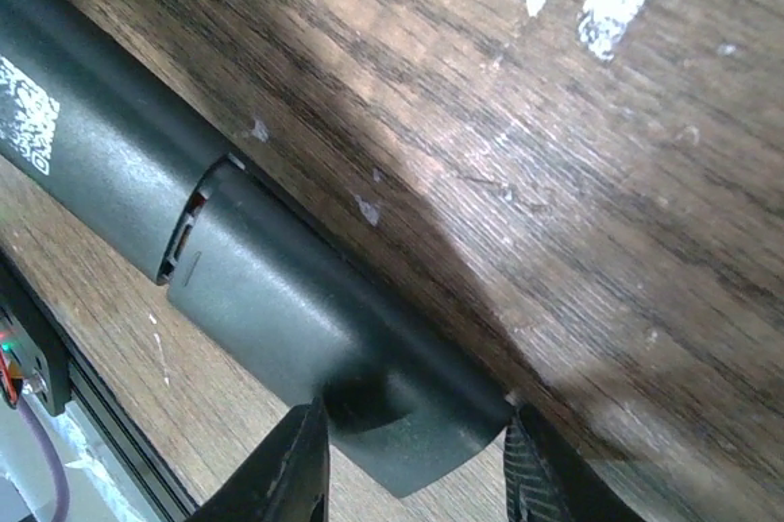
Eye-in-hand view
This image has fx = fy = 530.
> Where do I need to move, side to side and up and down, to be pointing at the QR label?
7.1 cm to the left and 5.4 cm up.
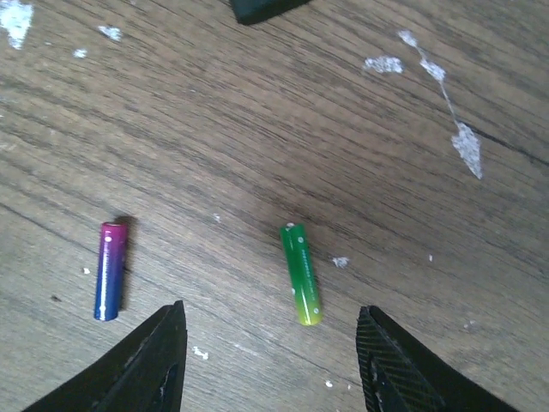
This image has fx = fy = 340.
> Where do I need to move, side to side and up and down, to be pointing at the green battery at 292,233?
0.6 cm to the right and 0.2 cm up.
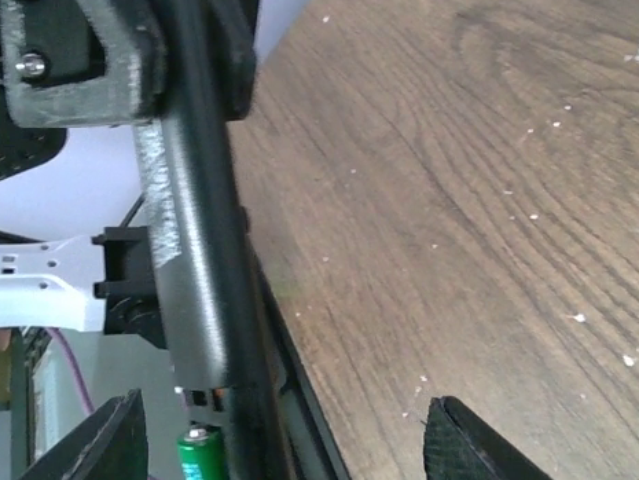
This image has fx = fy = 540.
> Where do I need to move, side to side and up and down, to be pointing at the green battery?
1.9 cm to the left and 0.2 cm down.
